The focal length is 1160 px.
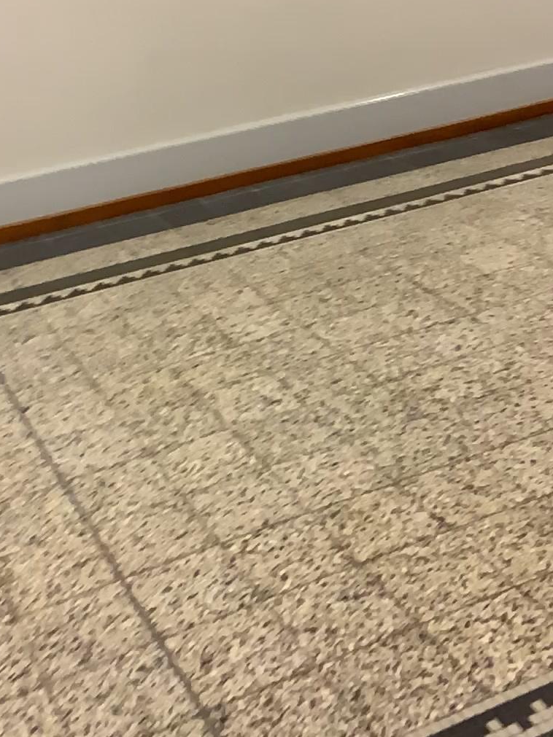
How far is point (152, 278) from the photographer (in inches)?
141

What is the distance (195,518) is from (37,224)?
2.01 meters

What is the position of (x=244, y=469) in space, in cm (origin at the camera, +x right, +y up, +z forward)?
(-7, -22, 256)

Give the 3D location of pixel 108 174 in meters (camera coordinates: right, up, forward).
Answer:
(-0.61, 0.70, 4.17)

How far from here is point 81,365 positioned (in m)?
3.08

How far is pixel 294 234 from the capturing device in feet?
12.6

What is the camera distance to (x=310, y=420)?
273 cm

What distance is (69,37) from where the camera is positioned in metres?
3.94

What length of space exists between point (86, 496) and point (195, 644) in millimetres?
561

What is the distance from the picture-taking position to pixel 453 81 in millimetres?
4698

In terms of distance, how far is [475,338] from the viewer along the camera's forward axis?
3.04 m

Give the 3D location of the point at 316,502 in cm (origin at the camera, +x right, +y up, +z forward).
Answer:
(8, -27, 242)

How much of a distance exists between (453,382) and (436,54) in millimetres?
2225

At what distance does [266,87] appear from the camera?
4.36m

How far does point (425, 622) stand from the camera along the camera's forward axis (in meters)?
2.06
